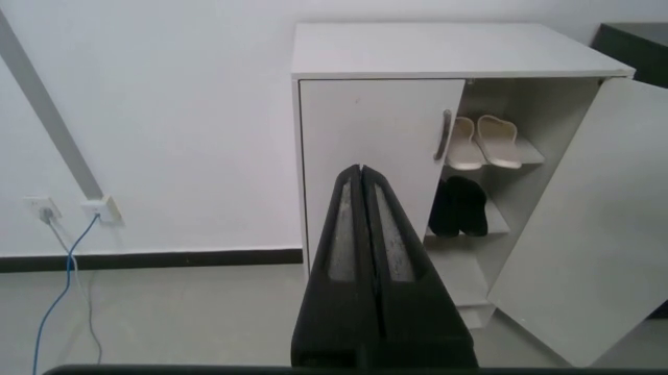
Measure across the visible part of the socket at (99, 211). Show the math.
Real span ~ 8.9 cm
Edge pixels: (87, 215), (116, 207)
Span in the image = sqrt((116 - 87)**2 + (215 - 207)**2) = 30 px
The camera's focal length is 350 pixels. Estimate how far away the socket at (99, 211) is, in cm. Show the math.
Depth = focal length * real span / span in the image = 350 * 8.9 / 30 = 103.8 cm
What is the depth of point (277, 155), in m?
0.90
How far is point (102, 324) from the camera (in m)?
1.02
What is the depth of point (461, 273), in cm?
99.9
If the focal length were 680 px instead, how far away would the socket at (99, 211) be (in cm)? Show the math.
Depth = focal length * real span / span in the image = 680 * 8.9 / 30 = 201.7 cm
